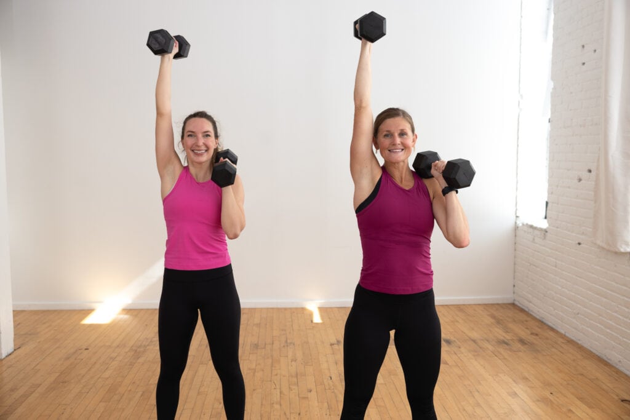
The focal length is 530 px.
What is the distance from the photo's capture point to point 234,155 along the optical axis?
7.02ft

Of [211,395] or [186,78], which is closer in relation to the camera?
[211,395]

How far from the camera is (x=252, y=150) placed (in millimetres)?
4566

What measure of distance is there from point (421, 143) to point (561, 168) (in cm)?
115

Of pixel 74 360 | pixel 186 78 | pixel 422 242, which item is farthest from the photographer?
pixel 186 78

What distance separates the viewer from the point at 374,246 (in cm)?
187

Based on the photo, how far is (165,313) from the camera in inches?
82.8

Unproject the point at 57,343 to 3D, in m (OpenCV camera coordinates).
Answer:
(-1.82, 0.94, 3.78)

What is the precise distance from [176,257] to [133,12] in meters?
3.07

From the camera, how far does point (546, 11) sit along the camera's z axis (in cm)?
445

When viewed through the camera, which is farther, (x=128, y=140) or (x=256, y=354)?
(x=128, y=140)

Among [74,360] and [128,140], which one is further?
[128,140]

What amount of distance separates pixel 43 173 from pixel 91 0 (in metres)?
1.48

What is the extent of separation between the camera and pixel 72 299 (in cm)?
462

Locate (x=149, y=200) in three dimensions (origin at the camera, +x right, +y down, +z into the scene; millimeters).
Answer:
(-1411, -84, 4562)

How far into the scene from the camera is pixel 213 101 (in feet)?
14.8

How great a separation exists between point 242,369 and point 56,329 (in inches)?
66.5

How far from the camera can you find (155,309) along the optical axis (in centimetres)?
466

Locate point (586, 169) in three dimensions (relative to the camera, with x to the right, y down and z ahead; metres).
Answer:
(1.87, -0.28, 3.68)

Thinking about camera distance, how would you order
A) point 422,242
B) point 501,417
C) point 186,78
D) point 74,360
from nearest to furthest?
point 422,242
point 501,417
point 74,360
point 186,78

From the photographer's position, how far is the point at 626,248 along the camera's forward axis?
3.19 m

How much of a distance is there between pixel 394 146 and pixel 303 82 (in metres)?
2.79

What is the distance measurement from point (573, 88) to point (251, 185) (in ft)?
8.55
